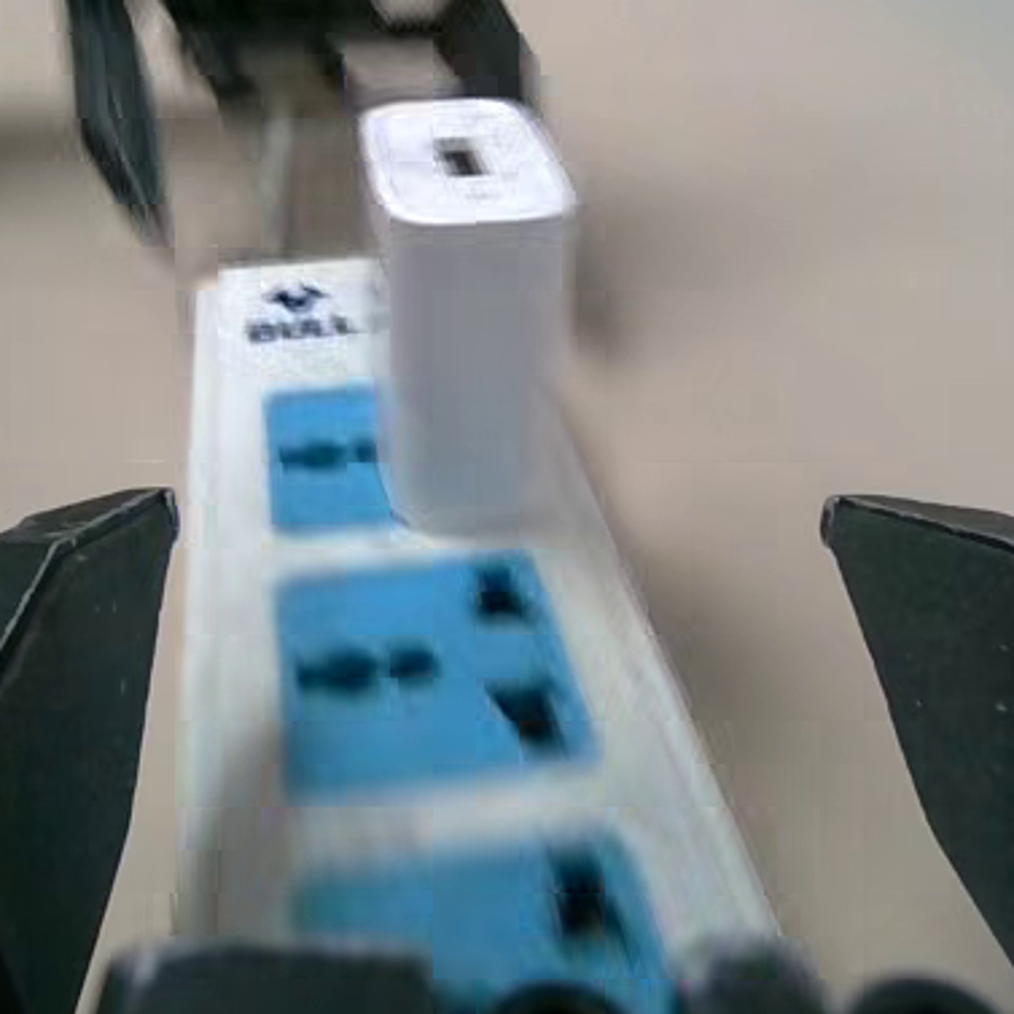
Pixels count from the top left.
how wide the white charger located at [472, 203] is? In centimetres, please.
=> 2.3 cm
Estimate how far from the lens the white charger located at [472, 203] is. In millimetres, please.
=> 129 mm
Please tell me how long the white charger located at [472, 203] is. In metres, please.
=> 0.060 m
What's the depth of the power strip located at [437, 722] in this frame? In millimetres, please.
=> 118 mm
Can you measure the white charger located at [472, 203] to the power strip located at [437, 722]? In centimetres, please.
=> 6.1 cm
